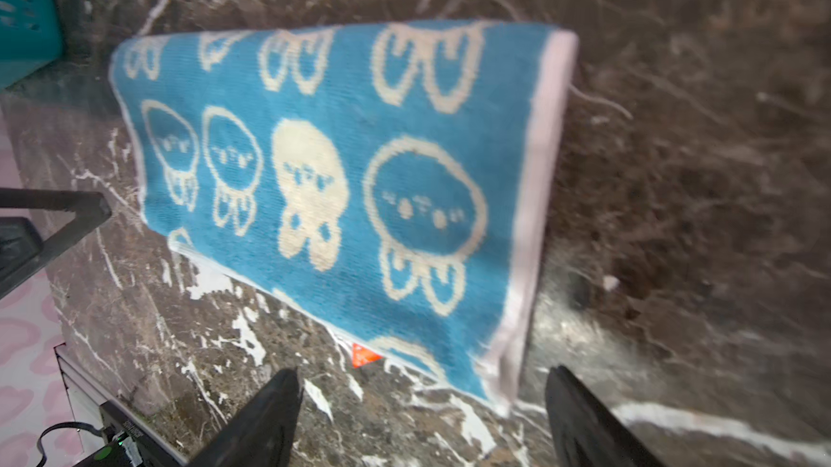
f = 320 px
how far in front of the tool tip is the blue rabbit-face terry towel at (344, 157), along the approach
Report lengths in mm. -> 64 millimeters.
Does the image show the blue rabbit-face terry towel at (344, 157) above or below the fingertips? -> Above.
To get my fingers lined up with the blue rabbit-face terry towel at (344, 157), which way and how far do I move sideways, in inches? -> 1.2 inches to the left.
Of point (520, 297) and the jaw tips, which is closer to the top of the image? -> Point (520, 297).
